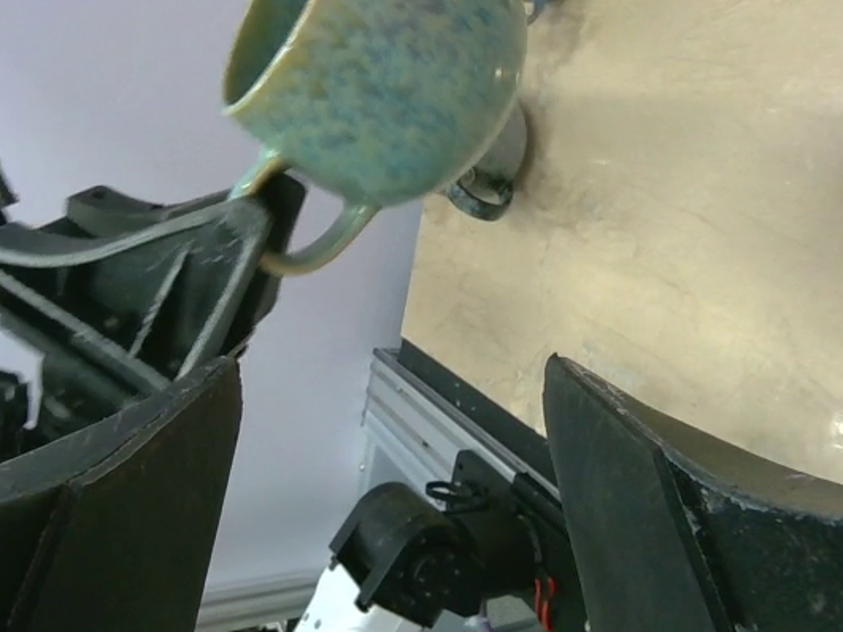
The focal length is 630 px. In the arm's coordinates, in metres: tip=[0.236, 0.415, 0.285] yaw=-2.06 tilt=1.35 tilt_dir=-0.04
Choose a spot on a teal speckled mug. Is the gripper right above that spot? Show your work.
Teal speckled mug: at (373, 73)
Going straight down, the gripper lands: right of the image
Gap right in the image: about -0.023 m
Gap up in the image: about 0.092 m
Image right, in the arm's axes = (cos(yaw), sin(yaw)) = (cos(-2.06), sin(-2.06)) = (-0.470, -0.883)
Image up, in the arm's axes = (-sin(yaw), cos(yaw)) = (0.883, -0.470)
Move = gap right * image right + gap up * image up = -0.023 * (-0.470, -0.883) + 0.092 * (0.883, -0.470) = (0.092, -0.023) m
New position = tip + move = (0.236, 0.415) + (0.092, -0.023) = (0.328, 0.392) m
Distance to move = sqrt(0.092^2 + (-0.023)^2) = 0.095 m
Lined up (within 0.02 m)? 0.095 >= 0.02, so no
